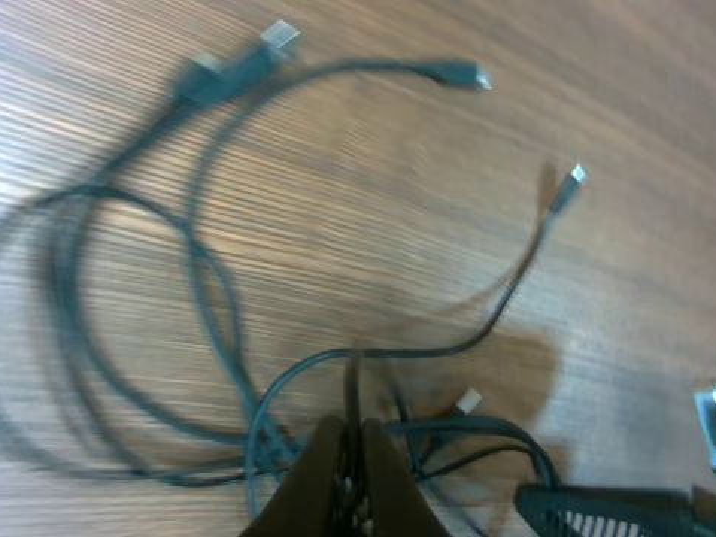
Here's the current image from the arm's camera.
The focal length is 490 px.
**Question:** I need to know: is point (54, 403) over 40 centimetres from the camera?
**Answer:** No.

**Question:** Determine whether point (82, 470) is positioned at a distance of less than 39 centimetres from the camera.
**Answer:** Yes.

**Question:** Which one is deeper in the image, point (327, 173) or point (548, 272)?
**Answer:** point (548, 272)

**Question:** Which is the more distant of point (530, 391) and point (206, 158)?
**Answer:** point (530, 391)

